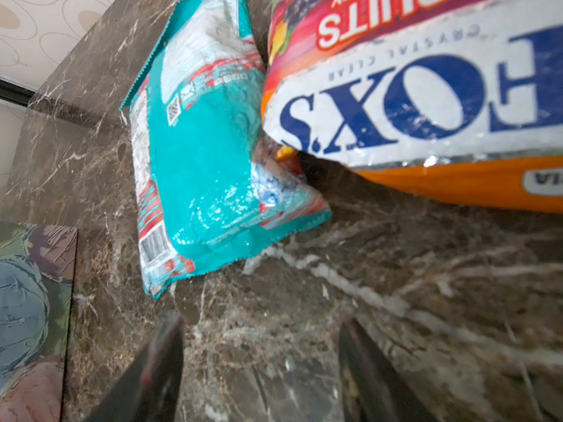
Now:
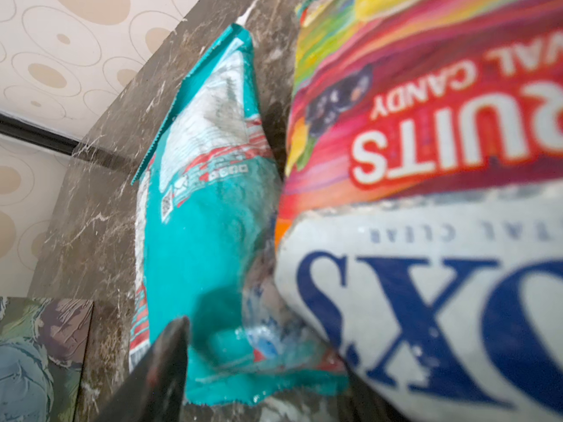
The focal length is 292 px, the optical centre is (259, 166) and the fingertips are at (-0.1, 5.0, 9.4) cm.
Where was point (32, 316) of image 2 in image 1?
[21, 238]
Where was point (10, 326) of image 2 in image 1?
[0, 245]
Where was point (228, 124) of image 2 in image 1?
[227, 41]
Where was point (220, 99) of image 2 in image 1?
[218, 19]
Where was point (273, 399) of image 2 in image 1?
[268, 248]
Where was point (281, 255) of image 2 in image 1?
[268, 111]
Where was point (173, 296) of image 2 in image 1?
[187, 178]
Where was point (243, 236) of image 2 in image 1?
[248, 125]
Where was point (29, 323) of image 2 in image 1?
[19, 244]
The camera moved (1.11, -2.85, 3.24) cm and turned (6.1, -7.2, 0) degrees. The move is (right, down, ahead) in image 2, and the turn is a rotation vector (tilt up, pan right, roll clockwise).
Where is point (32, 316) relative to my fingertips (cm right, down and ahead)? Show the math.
Match in image 1: (21, 238)
Lens distortion: small, but non-square pixels can throw off triangulation
Depth by eye ≈ 24.1 cm
Right of the camera ≈ -18.8 cm
Down from the camera ≈ 11.6 cm
From the fingertips = (right, down, depth) − fingertips = (-18.8, 11.6, 24.1) − (-0.1, 5.0, 9.4) = (-18.7, 6.6, 14.7) cm
Would the fingertips close on that exact spot? no
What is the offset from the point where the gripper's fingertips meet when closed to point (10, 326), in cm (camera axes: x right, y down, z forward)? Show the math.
Match in image 1: (0, 245)
Lens distortion: small, but non-square pixels can throw off triangulation
Depth by eye ≈ 22.8 cm
Right of the camera ≈ -19.6 cm
Down from the camera ≈ 11.7 cm
From the fingertips = (right, down, depth) − fingertips = (-19.6, 11.7, 22.8) − (-0.1, 5.0, 9.4) = (-19.5, 6.7, 13.4) cm
Would the fingertips close on that exact spot? no
